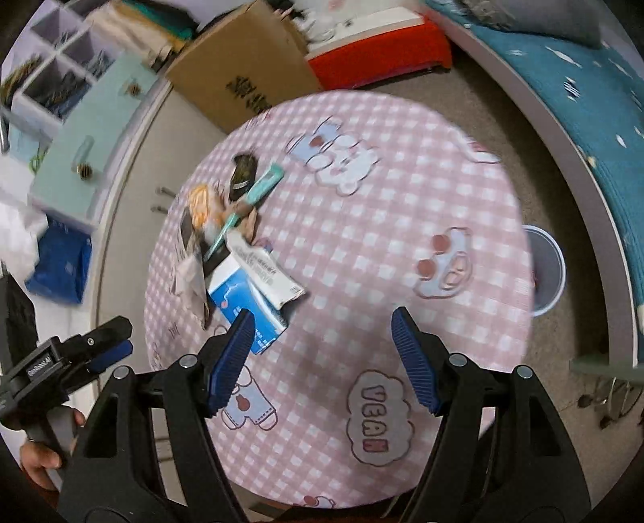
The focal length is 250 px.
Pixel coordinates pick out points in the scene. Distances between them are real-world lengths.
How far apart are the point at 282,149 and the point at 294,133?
0.029 m

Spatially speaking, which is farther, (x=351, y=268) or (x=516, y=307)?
(x=351, y=268)

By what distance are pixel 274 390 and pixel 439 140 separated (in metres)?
0.309

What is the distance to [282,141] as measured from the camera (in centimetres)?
32.5

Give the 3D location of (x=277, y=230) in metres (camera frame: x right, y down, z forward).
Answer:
(-0.053, -0.020, 0.277)

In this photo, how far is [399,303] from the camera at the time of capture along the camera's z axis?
0.651 ft

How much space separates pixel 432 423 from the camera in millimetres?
152

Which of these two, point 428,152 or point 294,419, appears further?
point 428,152

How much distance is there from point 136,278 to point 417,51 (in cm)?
157.7

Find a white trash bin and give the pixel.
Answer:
(549, 274)

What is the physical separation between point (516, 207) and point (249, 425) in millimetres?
348

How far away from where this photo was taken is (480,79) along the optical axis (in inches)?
37.67

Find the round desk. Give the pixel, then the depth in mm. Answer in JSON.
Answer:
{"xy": [402, 225], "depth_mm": 217}

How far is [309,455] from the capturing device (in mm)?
181

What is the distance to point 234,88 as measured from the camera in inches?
31.56

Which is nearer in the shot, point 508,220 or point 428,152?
point 508,220

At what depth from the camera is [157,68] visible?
71.4cm

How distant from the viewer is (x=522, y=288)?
15.4cm

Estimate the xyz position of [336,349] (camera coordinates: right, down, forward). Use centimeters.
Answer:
(1.1, 9.0, 20.8)
